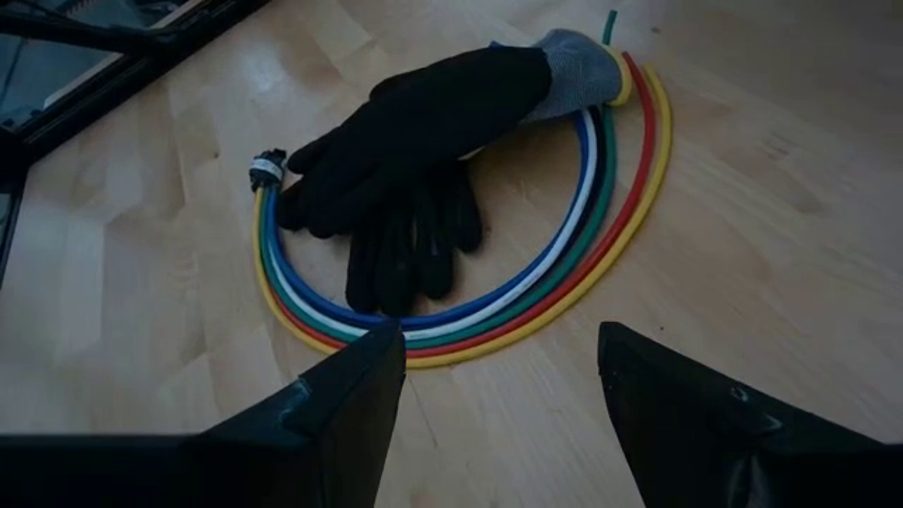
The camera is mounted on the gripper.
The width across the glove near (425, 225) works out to 0.087 m.
